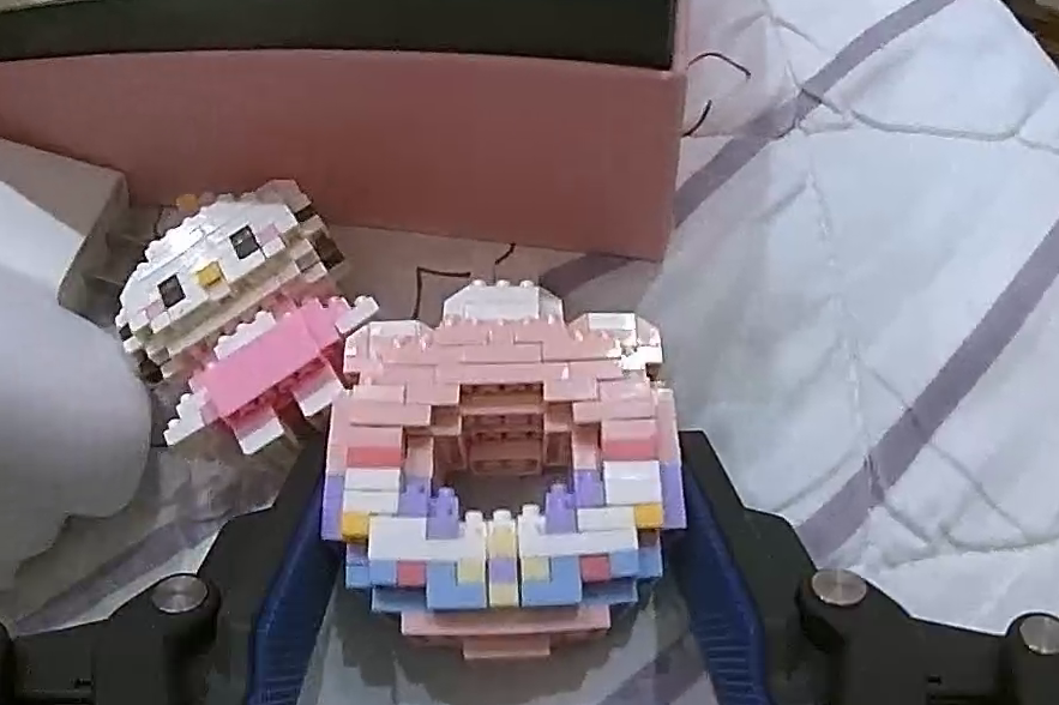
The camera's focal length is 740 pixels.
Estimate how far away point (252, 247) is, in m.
0.12
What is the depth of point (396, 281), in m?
0.14
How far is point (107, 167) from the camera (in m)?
0.15
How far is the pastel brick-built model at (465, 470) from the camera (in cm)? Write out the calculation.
Real span ≈ 4.8 cm
Edges: (326, 470), (680, 470)
Apparent span = 680 - 326 = 354 px
Distance from the camera = focal length · real span / apparent span = 740 · 4.8 / 354 = 10.0 cm
